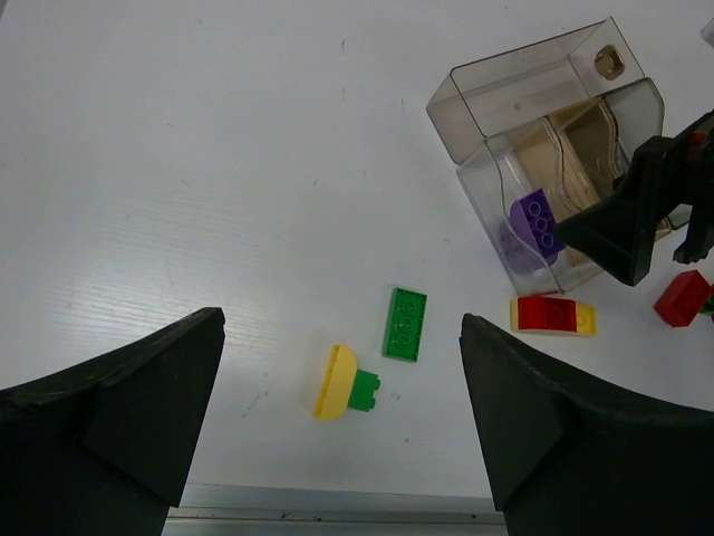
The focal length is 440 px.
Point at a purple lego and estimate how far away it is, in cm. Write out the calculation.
Pixel: (533, 207)
Opposite edges: (524, 198), (547, 259)
Apparent size = √((547 − 524)² + (259 − 198)²) = 65 px
Physical size ≈ 6.0 cm
Depth = focal length × physical size ÷ apparent size = 440 × 6.0 ÷ 65 = 40.6 cm
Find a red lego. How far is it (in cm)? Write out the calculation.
Pixel: (687, 293)
Opposite edges: (666, 322), (701, 276)
Apparent size = √((701 − 666)² + (322 − 276)²) = 58 px
Physical size ≈ 6.8 cm
Depth = focal length × physical size ÷ apparent size = 440 × 6.8 ÷ 58 = 51.6 cm
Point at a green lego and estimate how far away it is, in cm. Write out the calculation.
Pixel: (403, 335)
Opposite edges: (399, 357), (410, 291)
Apparent size = √((410 − 399)² + (357 − 291)²) = 67 px
Physical size ≈ 6.2 cm
Depth = focal length × physical size ÷ apparent size = 440 × 6.2 ÷ 67 = 40.7 cm
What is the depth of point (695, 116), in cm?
57.9
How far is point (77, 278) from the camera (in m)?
0.348
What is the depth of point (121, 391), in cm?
8.7
